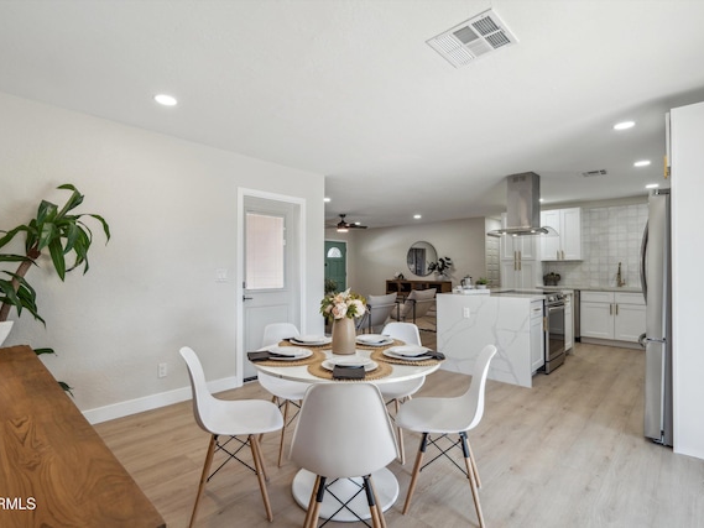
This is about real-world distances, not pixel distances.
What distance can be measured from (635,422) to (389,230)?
813 cm

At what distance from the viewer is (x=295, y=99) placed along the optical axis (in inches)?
103

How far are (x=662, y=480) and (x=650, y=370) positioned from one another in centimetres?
83

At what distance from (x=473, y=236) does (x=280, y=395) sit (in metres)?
7.67

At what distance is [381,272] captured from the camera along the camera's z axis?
10847 millimetres

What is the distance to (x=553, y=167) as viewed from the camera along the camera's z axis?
443 centimetres

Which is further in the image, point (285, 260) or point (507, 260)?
point (507, 260)

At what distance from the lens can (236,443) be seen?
263 centimetres

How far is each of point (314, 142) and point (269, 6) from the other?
71.3 inches

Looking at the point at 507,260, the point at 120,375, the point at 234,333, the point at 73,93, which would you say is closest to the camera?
the point at 73,93

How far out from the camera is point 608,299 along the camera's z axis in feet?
19.4

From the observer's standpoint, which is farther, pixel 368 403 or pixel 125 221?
pixel 125 221

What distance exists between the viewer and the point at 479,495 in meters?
2.06

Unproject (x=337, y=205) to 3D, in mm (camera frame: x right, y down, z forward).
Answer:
(-294, -1119, 7108)

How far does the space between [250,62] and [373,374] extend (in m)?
1.88

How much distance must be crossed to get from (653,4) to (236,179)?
3346 mm

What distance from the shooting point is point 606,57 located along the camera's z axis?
7.01 ft

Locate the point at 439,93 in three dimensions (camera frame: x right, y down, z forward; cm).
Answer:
(60, -117, 254)

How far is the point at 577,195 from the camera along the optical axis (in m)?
6.11

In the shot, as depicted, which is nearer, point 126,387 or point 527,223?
point 126,387

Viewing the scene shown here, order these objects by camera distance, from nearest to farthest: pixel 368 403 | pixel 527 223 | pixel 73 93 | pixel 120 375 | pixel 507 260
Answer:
pixel 368 403 → pixel 73 93 → pixel 120 375 → pixel 527 223 → pixel 507 260

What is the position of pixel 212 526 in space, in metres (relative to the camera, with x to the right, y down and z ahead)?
(-0.69, 1.29, 1.79)

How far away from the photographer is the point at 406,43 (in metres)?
1.97
